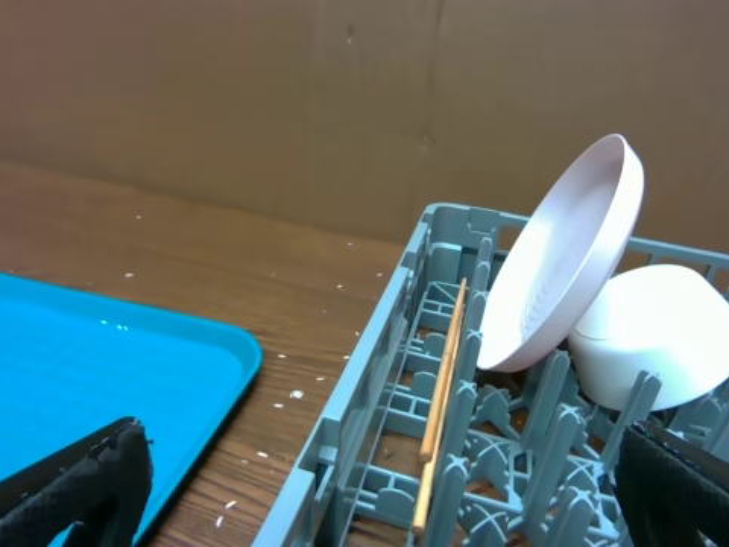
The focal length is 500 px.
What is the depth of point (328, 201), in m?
0.67
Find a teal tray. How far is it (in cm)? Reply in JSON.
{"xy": [38, 359], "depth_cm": 37.3}
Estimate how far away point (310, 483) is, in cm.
18.4
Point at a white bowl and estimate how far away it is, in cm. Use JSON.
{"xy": [662, 327], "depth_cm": 31.0}
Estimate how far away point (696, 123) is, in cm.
51.1
